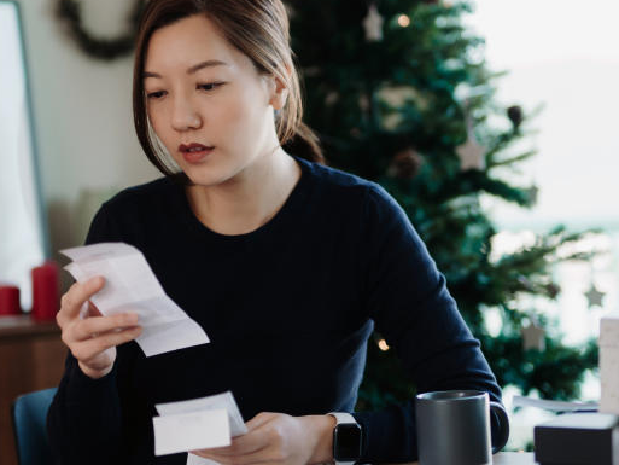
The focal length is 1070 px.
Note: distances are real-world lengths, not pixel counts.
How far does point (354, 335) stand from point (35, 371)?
5.14ft

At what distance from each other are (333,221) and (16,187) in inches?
77.6

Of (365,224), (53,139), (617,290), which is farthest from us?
(617,290)

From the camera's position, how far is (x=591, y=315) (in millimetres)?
3427

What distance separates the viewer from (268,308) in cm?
159

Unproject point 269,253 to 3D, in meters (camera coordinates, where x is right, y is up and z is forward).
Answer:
(-0.06, -0.03, 1.61)

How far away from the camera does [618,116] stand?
421 centimetres

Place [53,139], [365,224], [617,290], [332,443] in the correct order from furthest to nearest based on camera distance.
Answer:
[617,290]
[53,139]
[365,224]
[332,443]

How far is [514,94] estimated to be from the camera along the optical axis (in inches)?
161

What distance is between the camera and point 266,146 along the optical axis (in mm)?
1621

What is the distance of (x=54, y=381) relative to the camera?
118 inches

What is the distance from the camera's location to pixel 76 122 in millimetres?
3625

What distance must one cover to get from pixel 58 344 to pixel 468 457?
1.95 meters

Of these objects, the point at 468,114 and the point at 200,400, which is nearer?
the point at 200,400

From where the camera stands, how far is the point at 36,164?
11.2 feet

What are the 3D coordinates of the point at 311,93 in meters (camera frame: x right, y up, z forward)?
(0.01, 0.36, 2.76)

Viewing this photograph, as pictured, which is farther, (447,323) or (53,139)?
(53,139)

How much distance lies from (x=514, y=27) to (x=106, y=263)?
2.77m

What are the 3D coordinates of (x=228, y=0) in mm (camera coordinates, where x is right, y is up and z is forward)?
(-117, 337, 1545)

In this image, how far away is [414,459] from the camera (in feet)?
4.71

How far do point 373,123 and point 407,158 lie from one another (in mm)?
178

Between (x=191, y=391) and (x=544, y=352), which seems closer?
(x=191, y=391)

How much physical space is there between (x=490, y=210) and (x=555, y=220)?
4.99 feet
